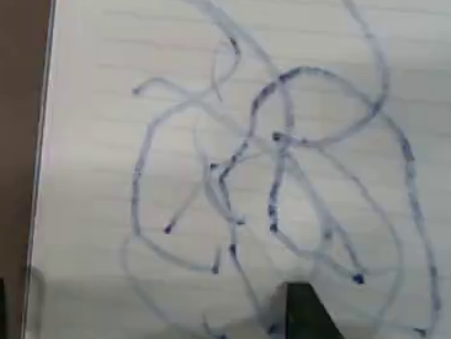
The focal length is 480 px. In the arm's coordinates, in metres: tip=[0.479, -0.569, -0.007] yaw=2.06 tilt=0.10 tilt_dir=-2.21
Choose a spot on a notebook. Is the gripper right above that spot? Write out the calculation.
Notebook: pixel (301, 58)
Spot straight below the gripper: (148, 287)
Error right in the picture ≈ 0.047 m
Error up in the picture ≈ 0.073 m
Picture right, in the arm's axes = (cos(yaw), sin(yaw)) = (cos(2.06), sin(2.06)) = (-0.470, 0.883)
Picture up, in the arm's axes = (-sin(yaw), cos(yaw)) = (-0.883, -0.470)
Move = error right · picture right + error up · picture up = 0.047 · (-0.470, 0.883) + 0.073 · (-0.883, -0.470) = (-0.087, 0.007) m
New position = tip + move = (0.479, -0.569) + (-0.087, 0.007) = (0.392, -0.562) m
Length of the move = √((-0.087)² + 0.007²) = 0.087 m
Lined up (within 0.02 m)? 0.087 ≥ 0.02, so no
